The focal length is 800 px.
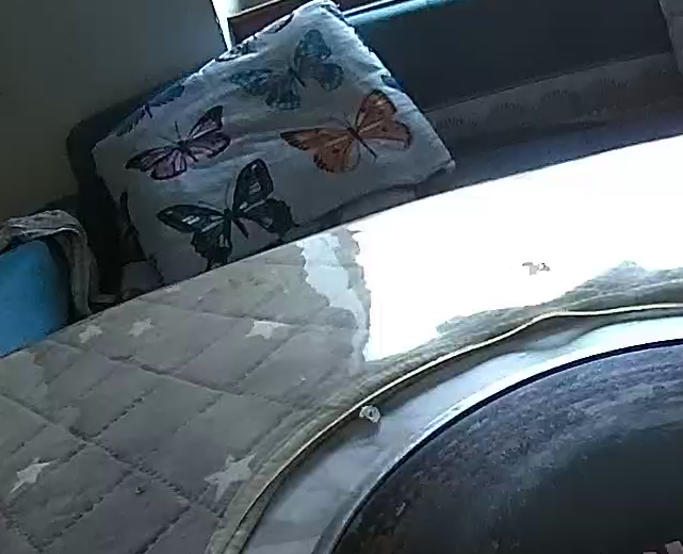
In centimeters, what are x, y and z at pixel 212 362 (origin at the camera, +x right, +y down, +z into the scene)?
(-6.5, 4.0, 39.1)

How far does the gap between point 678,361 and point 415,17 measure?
61.39 inches

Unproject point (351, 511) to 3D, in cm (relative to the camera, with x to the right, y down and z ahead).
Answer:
(0.2, 7.7, 25.2)

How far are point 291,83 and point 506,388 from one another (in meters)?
1.385

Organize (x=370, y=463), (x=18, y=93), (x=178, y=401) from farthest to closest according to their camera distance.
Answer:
1. (x=18, y=93)
2. (x=178, y=401)
3. (x=370, y=463)

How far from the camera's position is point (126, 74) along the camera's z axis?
1.886 meters

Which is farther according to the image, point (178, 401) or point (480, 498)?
point (178, 401)

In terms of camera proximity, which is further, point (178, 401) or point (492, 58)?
point (492, 58)

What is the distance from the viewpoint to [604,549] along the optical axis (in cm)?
19.9

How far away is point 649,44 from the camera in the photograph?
5.476 feet

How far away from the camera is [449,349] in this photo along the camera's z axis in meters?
0.321

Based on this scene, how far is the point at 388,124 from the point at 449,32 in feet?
1.029

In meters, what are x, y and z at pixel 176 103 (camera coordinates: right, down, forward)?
(-0.357, -0.373, 1.625)

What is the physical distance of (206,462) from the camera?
30.8cm

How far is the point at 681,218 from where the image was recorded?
14.33 inches

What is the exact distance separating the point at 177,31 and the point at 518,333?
5.709 ft

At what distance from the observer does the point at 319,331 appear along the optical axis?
1.249 ft

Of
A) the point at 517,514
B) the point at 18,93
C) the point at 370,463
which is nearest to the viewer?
the point at 517,514

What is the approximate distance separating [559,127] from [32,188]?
1314mm

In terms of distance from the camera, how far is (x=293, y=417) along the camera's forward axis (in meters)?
0.314

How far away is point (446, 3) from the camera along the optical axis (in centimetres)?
168.7

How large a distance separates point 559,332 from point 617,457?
0.273 feet

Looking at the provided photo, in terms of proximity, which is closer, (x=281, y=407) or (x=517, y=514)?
(x=517, y=514)
